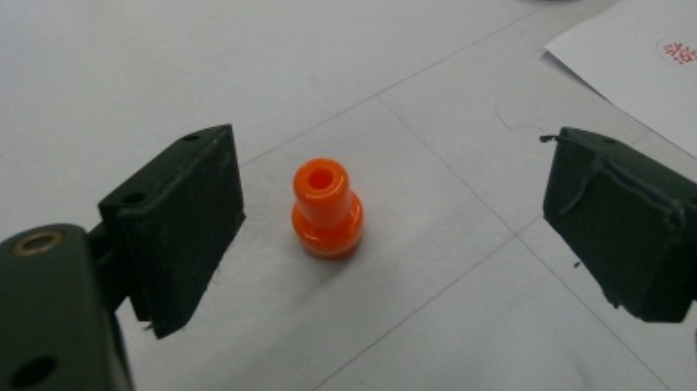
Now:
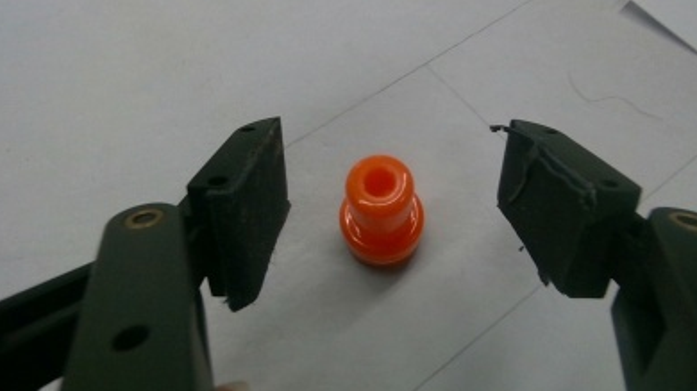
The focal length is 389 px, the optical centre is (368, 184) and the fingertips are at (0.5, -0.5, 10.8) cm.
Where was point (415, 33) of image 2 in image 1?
[370, 69]
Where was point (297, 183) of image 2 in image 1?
[259, 189]
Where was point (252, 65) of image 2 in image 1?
[228, 91]
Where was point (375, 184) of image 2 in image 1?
[316, 180]
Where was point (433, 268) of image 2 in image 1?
[372, 261]
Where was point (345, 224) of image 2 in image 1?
[296, 221]
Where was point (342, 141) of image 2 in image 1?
[300, 156]
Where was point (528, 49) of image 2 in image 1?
[463, 85]
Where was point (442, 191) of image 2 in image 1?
[384, 199]
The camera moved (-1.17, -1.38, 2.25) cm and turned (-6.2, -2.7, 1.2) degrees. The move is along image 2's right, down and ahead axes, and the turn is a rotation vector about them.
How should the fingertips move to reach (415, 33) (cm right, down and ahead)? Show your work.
Match in image 1: (370, 69)
Lens distortion: small
Corrected for the turn = (370, 69) rotated by (6.2, 2.7, -1.2) degrees = (386, 21)
Parallax in x = 386 - 415 = -29 px
Pixels from centre = 386 - 368 = 18 px
Depth = (focal length * move right - pixels from centre * move ahead) / parallax = (389 * (-1.17) - 18 * 2.25) / (-29) = (-455.13 - 40.5) / (-29) = -495.63 / (-29) = 17.1 cm
Right of the camera = (x - centre x) * depth / focal length = (415 - 368) * 17.1 / 389 = 2.1 cm
Down from the camera = (y - centre y) * depth / focal length = (33 - 184) * 17.1 / 389 = -6.6 cm
From the fingertips = (right, down, depth) - fingertips = (2.1, -6.6, 17.1) - (0.5, -0.5, 10.8) = (1.6, -6.1, 6.3) cm
Between the fingers? no
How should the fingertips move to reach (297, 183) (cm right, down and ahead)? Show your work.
Match in image 1: (259, 189)
Lens distortion: small
Corrected for the turn = (259, 189) rotated by (6.2, 2.7, -1.2) degrees = (278, 149)
Parallax in y = 149 - 183 = -34 px
Pixels from centre = 149 - 184 = -35 px
Depth = (focal length * move down - pixels from centre * move ahead) / parallax = (389 * (-1.38) - (-35) * 2.25) / (-34) = (-536.82 - (-78.75)) / (-34) = -458.07 / (-34) = 13.5 cm
Right of the camera = (x - centre x) * depth / focal length = (297 - 368) * 13.5 / 389 = -2.5 cm
Down from the camera = (y - centre y) * depth / focal length = (183 - 184) * 13.5 / 389 = 0.0 cm
From the fingertips = (right, down, depth) - fingertips = (-2.5, 0.0, 13.5) - (0.5, -0.5, 10.8) = (-3.0, 0.5, 2.7) cm
Between the fingers? no
